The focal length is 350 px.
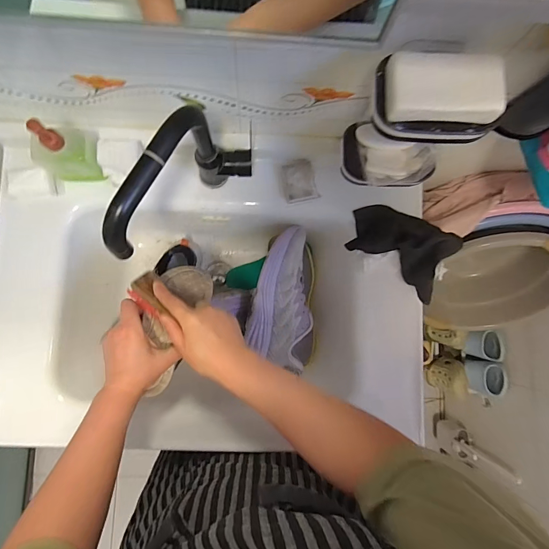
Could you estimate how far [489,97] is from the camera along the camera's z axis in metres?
0.342

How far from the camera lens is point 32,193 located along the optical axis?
0.563m

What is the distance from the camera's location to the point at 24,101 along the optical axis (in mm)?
493

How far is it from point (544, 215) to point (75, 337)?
0.868 m

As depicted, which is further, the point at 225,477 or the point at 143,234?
the point at 143,234

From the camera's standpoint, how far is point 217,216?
2.045 feet

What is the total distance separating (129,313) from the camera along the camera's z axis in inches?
17.99

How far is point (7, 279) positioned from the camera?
56.2cm

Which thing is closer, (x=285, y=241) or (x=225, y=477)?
(x=225, y=477)

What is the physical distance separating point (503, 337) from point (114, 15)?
1.279m

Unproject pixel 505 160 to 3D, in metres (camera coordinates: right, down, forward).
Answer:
(0.420, -0.208, 0.649)

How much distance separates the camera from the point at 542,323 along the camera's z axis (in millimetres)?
971

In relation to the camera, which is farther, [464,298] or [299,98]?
[464,298]

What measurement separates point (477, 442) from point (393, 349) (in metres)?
0.933

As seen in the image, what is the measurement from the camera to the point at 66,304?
578mm

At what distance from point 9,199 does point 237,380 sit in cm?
48.3

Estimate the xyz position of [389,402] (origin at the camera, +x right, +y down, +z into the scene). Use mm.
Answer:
(183, 204, 569)

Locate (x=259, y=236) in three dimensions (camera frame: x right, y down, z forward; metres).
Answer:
(-0.032, -0.079, 0.725)

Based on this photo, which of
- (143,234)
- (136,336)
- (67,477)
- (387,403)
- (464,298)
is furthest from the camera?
(464,298)

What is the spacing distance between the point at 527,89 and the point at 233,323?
18.42 inches

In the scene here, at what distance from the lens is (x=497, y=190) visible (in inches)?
26.88

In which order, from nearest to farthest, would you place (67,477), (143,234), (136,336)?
1. (67,477)
2. (136,336)
3. (143,234)

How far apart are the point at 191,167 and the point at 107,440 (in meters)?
0.410
